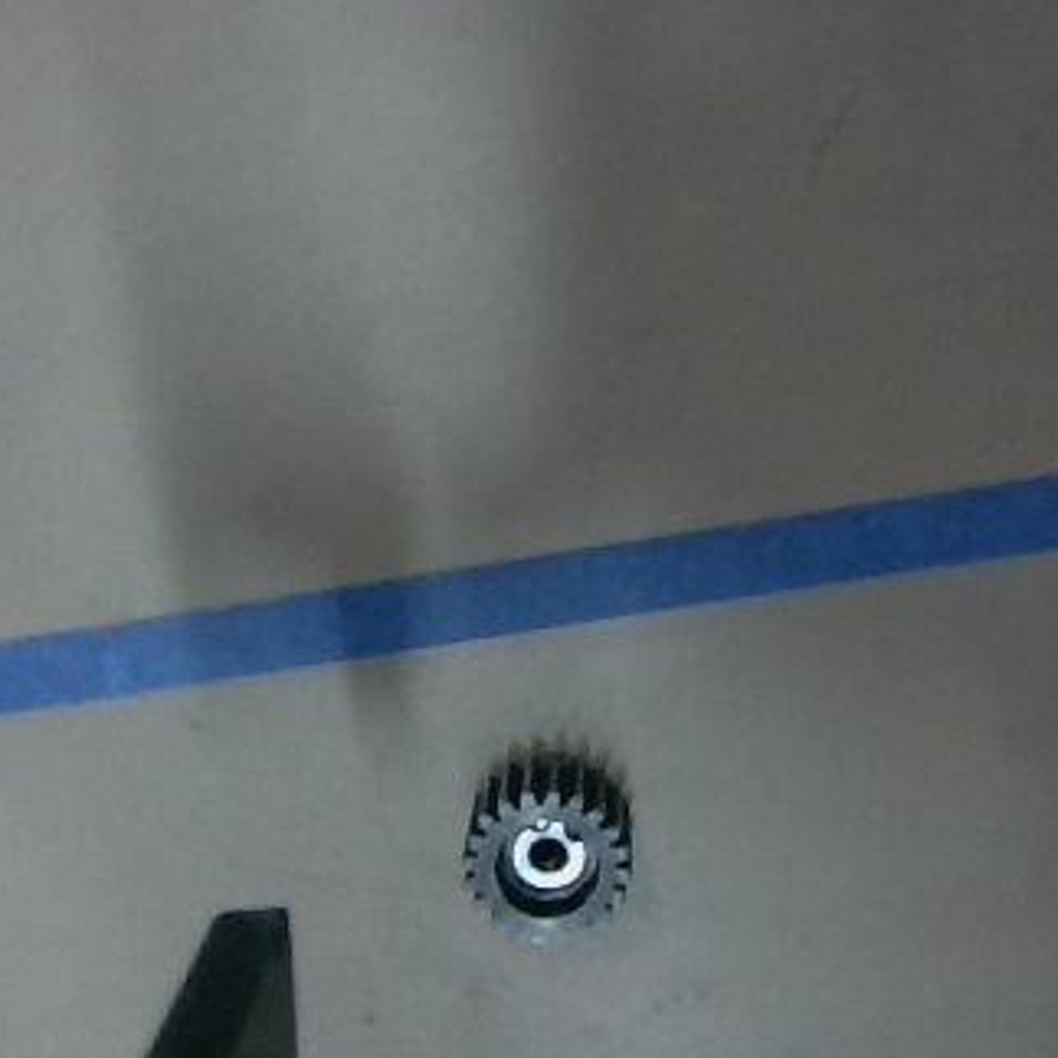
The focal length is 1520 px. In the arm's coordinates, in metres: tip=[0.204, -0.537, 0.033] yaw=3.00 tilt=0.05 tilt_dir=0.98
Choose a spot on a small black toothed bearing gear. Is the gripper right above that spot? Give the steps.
Small black toothed bearing gear: at (545, 850)
Where the gripper would land: (668, 799)
Offset right in the picture ≈ -0.017 m
Offset up in the picture ≈ -0.004 m
Picture right, in the arm's axes = (cos(yaw), sin(yaw)) = (cos(3.00), sin(3.00)) = (-0.990, 0.141)
Picture up, in the arm's axes = (-sin(yaw), cos(yaw)) = (-0.141, -0.990)
Move = offset right × picture right + offset up × picture up = -0.017 × (-0.990, 0.141) + (-0.004) × (-0.141, -0.990) = (0.017, 0.002) m
Goal = tip + move = (0.204, -0.537) + (0.017, 0.002) = (0.221, -0.535) m
Length of the move = √(0.017² + 0.002²) = 0.017 m
Lined up (within 0.02 m)? 0.017 < 0.02, so yes
